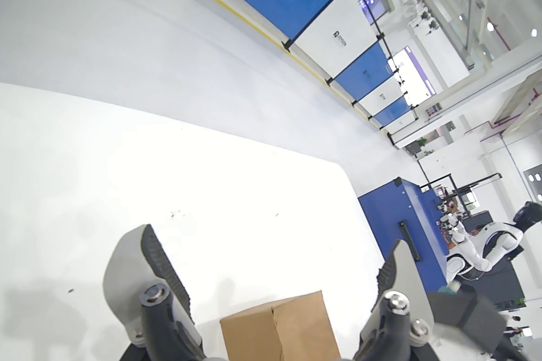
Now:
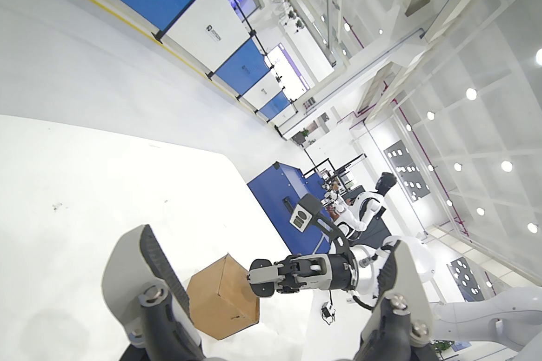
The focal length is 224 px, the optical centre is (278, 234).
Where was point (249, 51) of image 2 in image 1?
[373, 55]
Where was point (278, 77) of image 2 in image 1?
[401, 82]
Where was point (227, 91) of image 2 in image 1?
[344, 97]
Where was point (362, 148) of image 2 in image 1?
[494, 166]
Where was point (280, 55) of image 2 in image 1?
[405, 58]
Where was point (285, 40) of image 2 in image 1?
[414, 42]
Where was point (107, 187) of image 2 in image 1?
[224, 195]
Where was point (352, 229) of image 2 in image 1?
[469, 265]
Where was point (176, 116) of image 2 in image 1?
[290, 121]
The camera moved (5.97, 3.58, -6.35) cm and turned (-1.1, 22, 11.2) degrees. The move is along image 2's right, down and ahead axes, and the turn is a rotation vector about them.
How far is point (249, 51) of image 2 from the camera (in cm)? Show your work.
In image 1: (373, 55)
Lens distortion: too large to triangulate
Depth by eye ~ 387.5 cm
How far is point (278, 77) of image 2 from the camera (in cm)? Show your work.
In image 1: (401, 82)
Lens distortion: too large to triangulate
Depth by eye ~ 499.2 cm
